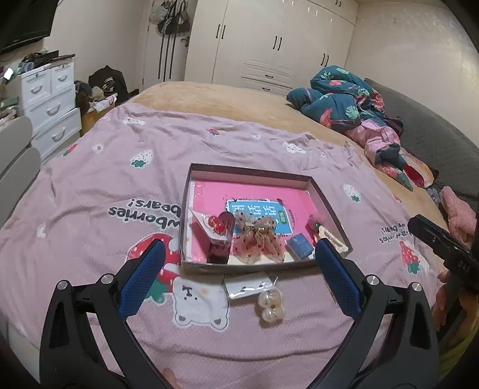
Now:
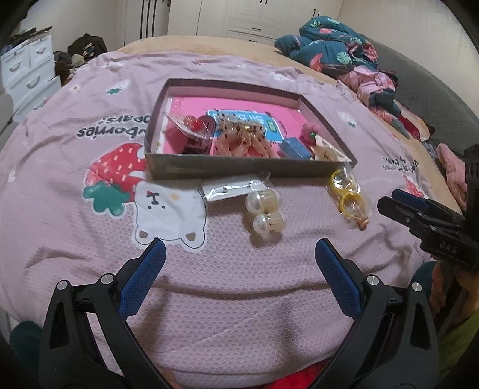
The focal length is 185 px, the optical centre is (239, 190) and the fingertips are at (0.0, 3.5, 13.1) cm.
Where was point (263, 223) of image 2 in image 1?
[269, 315]
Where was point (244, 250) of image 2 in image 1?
[254, 330]
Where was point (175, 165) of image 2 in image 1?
[204, 268]
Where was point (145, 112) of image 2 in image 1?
[172, 200]
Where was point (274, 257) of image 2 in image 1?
[275, 334]
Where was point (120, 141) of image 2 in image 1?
[151, 230]
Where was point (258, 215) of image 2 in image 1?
[266, 309]
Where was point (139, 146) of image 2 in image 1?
[170, 238]
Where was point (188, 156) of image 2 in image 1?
[215, 265]
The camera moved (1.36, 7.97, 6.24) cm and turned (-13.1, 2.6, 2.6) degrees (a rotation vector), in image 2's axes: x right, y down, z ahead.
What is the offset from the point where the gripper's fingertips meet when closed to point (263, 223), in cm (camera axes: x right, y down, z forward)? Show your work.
In image 1: (269, 315)
Lens distortion: too large to triangulate
Depth by eye ≈ 16.3 cm
Right of the camera = (x − centre x) × depth / focal length = (263 − 239) × 16.3 / 185 = 2.1 cm
Down from the camera = (y − centre y) × depth / focal length = (223 − 190) × 16.3 / 185 = 2.9 cm
From the fingertips = (right, down, depth) − fingertips = (2.1, 2.9, 16.3) − (0.0, 3.5, 13.1) = (2.1, -0.6, 3.2) cm
Between the fingers? no
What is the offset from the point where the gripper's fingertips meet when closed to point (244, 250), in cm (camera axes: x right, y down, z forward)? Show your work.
In image 1: (254, 330)
Lens distortion: too large to triangulate
Depth by eye ≈ 16.6 cm
Right of the camera ≈ 0.5 cm
Down from the camera ≈ 5.6 cm
From the fingertips = (right, down, depth) − fingertips = (0.5, 5.6, 16.6) − (0.0, 3.5, 13.1) = (0.5, 2.1, 3.5) cm
Between the fingers? no
